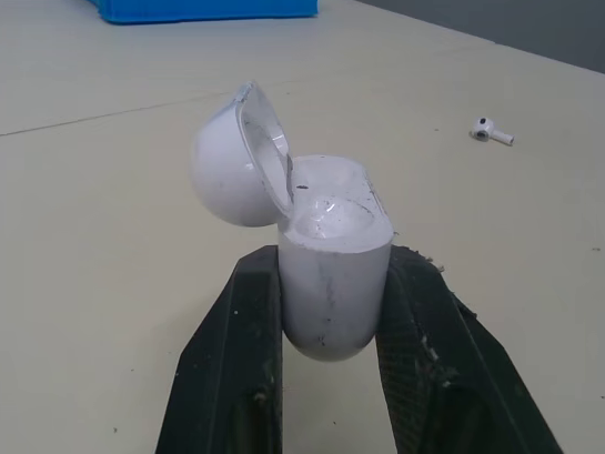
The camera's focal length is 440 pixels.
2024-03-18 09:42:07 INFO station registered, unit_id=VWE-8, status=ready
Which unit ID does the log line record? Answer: The log line records the unit ID VWE-8.
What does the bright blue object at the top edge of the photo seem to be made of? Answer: Plastic
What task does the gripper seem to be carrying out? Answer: It seems to be holding an open earbud case above a table, perhaps to pack an earbud into it.
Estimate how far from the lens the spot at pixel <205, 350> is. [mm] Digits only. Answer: 65
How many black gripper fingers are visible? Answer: Two fingers
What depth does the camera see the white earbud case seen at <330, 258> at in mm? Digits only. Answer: 72
